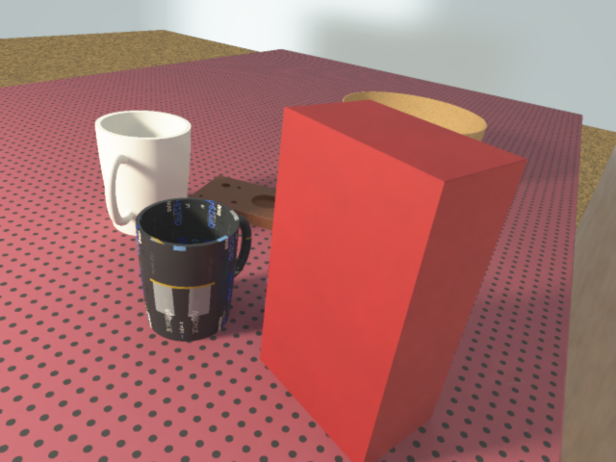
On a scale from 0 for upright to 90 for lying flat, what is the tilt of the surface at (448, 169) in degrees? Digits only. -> 90
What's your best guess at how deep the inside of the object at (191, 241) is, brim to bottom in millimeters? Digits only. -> 92
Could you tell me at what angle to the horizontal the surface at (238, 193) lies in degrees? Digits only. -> 0
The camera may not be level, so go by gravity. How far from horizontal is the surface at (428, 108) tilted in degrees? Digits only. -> 83
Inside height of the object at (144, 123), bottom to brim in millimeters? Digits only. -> 117
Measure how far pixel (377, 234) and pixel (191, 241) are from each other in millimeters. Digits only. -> 237
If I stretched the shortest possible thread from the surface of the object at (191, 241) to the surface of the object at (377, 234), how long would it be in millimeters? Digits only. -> 45
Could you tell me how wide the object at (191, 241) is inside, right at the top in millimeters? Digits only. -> 76
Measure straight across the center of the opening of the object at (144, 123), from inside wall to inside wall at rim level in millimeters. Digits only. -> 90
